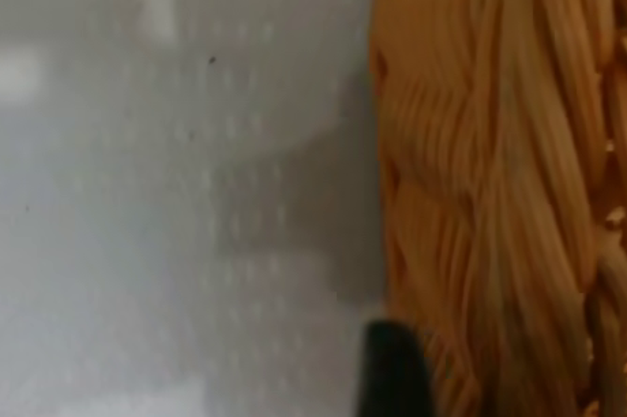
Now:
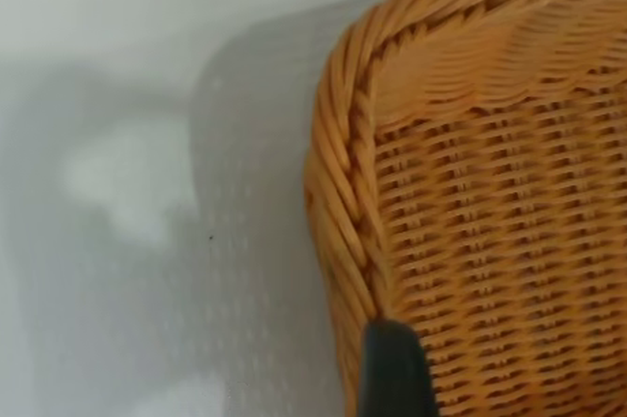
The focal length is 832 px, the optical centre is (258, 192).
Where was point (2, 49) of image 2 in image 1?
out of view
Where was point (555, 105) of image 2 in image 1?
out of view
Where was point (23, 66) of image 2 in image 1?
out of view
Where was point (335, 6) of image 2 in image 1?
out of view
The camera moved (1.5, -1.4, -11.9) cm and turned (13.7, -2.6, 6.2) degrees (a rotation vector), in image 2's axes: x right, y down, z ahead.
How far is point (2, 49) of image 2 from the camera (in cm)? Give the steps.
Match in image 1: out of view, so can't triangulate
Depth ≈ 23.6 cm
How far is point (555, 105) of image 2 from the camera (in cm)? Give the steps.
Match in image 1: out of view, so can't triangulate
Depth ≈ 27.9 cm
